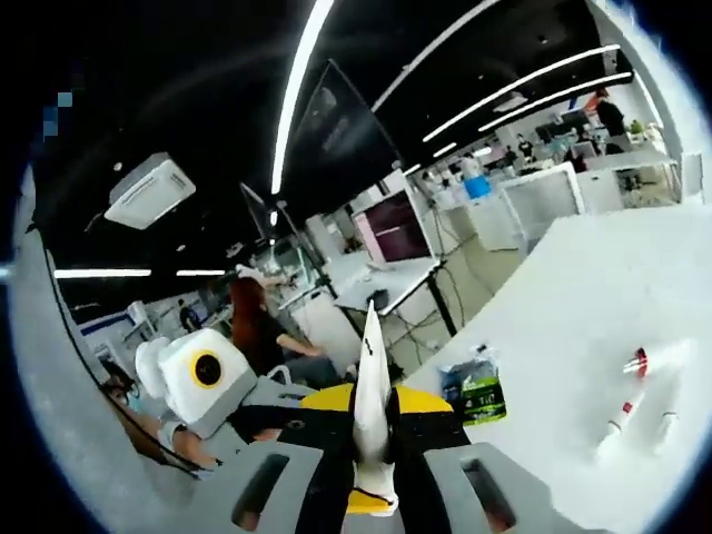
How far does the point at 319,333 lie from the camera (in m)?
1.671

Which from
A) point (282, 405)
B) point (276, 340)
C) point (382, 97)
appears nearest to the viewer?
point (282, 405)

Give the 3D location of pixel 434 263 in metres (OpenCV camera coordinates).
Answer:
(0.186, -0.047, 0.668)

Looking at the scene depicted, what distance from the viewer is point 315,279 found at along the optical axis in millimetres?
1441

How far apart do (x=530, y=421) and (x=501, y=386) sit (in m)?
0.093

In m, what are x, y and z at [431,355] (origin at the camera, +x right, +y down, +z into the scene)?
(0.457, 0.577, 1.680)

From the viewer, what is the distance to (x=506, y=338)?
0.422m

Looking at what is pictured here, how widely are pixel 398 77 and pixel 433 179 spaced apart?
3.166m

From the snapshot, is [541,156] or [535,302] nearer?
[535,302]

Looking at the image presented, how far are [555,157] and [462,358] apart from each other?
532.7 centimetres

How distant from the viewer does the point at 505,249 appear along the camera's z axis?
8.486 feet

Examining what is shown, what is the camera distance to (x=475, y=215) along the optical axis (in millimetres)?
2661

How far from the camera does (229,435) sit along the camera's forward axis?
11.3cm

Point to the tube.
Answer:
[371, 384]

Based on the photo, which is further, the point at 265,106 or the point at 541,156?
the point at 541,156

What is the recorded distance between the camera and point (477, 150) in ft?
15.234

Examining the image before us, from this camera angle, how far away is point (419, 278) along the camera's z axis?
645mm

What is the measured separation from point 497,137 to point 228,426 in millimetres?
6119

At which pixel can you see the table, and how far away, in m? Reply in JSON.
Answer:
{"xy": [556, 300], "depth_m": 0.416}
